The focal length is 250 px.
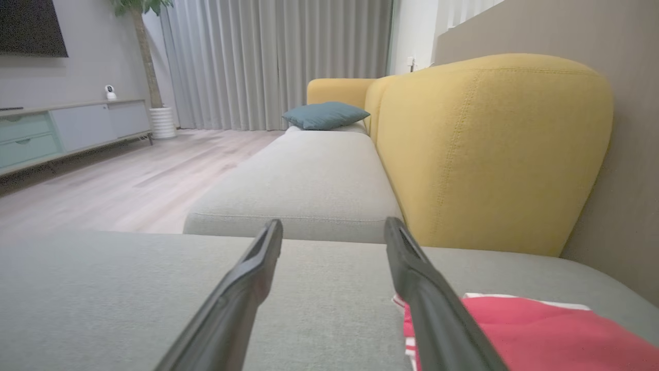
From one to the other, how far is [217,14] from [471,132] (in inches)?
156.03

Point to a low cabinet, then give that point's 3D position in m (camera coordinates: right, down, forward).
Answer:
(66, 129), at (-2.028, -0.589, 1.860)

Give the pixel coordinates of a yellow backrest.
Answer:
(489,150)

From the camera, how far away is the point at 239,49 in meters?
3.322

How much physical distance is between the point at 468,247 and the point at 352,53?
3423 mm

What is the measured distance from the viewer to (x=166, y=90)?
3390mm

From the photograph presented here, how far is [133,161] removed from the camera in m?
2.225

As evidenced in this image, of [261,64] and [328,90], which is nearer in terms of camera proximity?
[328,90]

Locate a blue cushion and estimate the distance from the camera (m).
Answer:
(324,115), 1.626 m

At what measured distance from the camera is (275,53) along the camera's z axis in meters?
3.314

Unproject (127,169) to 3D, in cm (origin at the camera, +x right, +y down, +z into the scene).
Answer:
(-163.0, -29.2, 200.1)

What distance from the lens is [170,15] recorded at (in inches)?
125.88

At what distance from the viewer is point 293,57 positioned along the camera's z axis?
3.323 m

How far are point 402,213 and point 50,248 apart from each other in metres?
0.737

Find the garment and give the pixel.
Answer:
(541, 330)

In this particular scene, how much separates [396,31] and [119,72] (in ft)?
10.099

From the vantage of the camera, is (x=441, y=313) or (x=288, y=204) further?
(x=288, y=204)

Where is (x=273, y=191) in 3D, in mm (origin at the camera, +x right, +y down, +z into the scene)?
(-148, -38, 667)

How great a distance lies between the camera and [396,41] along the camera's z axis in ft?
8.960

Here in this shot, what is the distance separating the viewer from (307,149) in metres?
1.061
